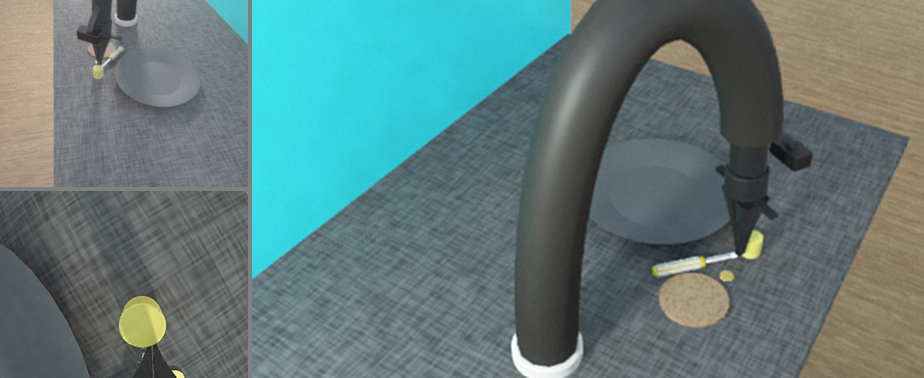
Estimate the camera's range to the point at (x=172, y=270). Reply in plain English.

Roughly 15 centimetres.

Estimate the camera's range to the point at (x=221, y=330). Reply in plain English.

Roughly 15 centimetres.

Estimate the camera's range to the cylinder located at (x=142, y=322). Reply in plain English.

Roughly 13 centimetres.

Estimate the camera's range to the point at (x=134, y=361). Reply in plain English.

Roughly 16 centimetres.

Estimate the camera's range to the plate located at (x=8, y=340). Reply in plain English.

Roughly 17 centimetres.

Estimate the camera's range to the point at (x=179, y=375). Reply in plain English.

Roughly 16 centimetres.

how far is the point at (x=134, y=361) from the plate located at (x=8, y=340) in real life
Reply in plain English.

About 12 centimetres.

